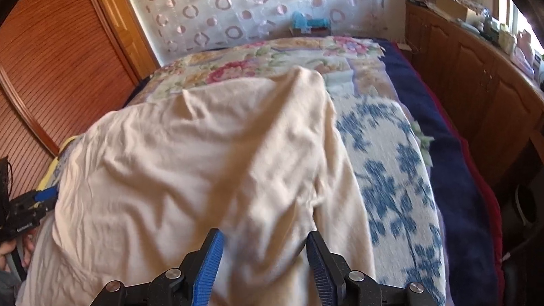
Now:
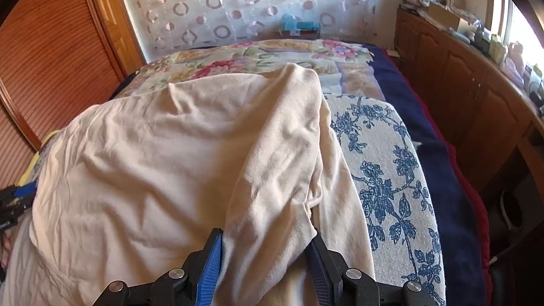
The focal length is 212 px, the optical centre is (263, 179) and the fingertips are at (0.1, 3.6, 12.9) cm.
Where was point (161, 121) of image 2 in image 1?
[177, 126]
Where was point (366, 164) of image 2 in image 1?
[369, 162]
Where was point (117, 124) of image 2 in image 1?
[135, 130]
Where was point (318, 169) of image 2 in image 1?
[321, 168]
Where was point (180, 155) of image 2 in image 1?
[195, 158]
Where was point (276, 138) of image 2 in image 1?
[281, 139]
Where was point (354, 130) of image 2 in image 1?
[358, 129]
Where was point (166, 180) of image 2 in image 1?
[183, 181]
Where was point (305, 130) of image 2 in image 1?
[309, 132]
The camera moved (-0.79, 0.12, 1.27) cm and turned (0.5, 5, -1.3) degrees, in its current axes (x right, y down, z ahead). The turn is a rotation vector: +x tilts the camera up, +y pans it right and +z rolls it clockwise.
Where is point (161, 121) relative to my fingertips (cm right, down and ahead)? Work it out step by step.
Same point in image 1: (177, 126)
Lens distortion: too large to triangulate
Estimated depth ≈ 20.1 cm
Right of the camera ≈ -10.9 cm
Down from the camera ≈ -6.2 cm
From the fingertips = (right, down, depth) - fingertips = (-10.9, -6.2, 20.1) - (0.1, 3.6, 12.9) = (-11.0, -9.8, 7.2) cm
Between the fingers? no
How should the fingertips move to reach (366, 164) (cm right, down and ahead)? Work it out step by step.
Same point in image 1: (369, 162)
Lens distortion: small
With the camera's turn undone = (369, 162) rotated by (-0.5, -5, 1.3) degrees = (347, 167)
Disparity in x = 347 - 366 = -19 px
Pixels from centre = 347 - 263 = 84 px
Depth = (focal length * move right - pixels from centre * move ahead) / disparity = (212 * (-0.79) - 84 * 1.27) / (-19) = (-167.48 - 106.68) / (-19) = -274.16 / (-19) = 14.4 cm
Right of the camera ≈ 7.6 cm
Down from the camera ≈ -1.1 cm
From the fingertips = (right, down, depth) - fingertips = (7.6, -1.1, 14.4) - (0.1, 3.6, 12.9) = (7.5, -4.7, 1.5) cm
Between the fingers? no
